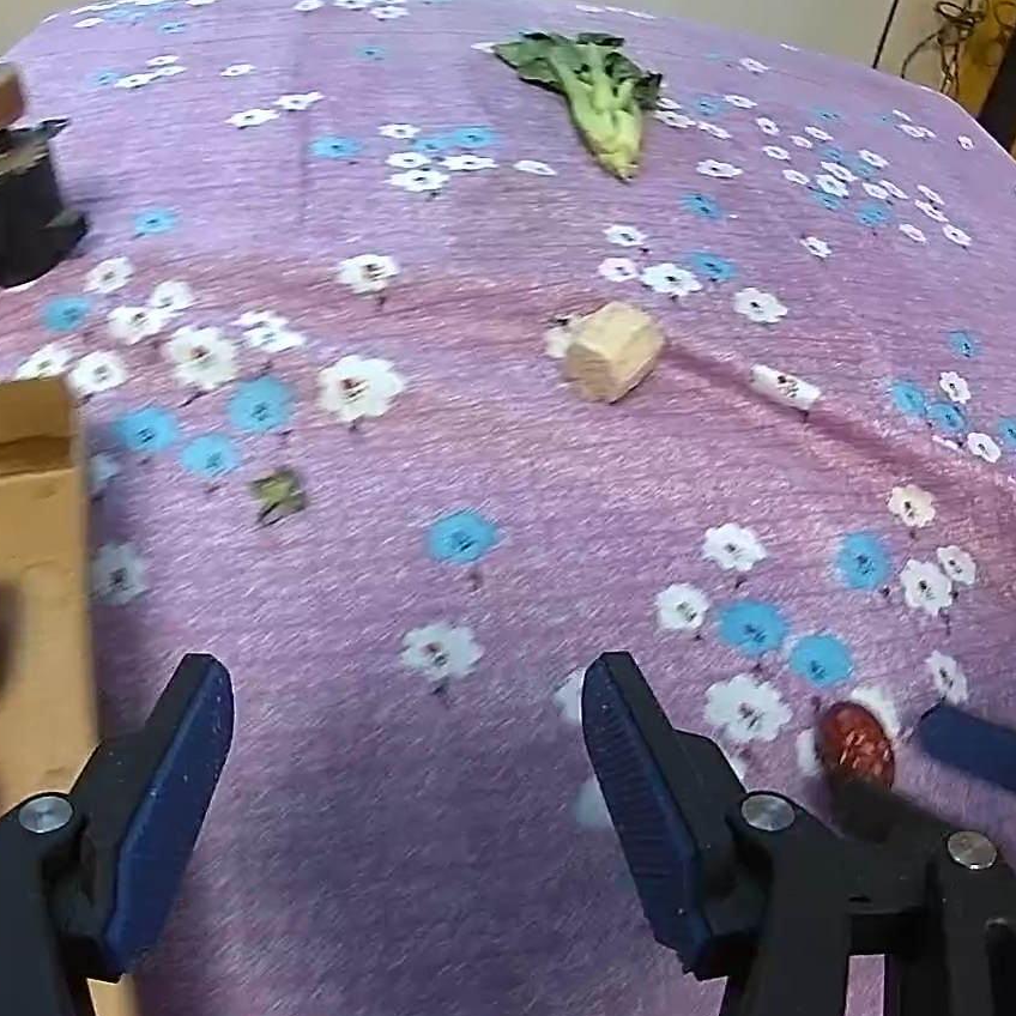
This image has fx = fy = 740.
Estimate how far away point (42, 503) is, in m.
0.220
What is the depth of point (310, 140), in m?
0.365
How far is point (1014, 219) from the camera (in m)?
0.402
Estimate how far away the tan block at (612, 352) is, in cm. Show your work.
Physical size ≈ 2.9 cm
Opposite edges: (581, 321), (640, 380)
Size in pixels = √((640 − 581)² + (380 − 321)²) = 83 px
Distance from the camera = focal length × physical size ÷ size in pixels = 740 × 2.9 ÷ 83 = 25.9 cm
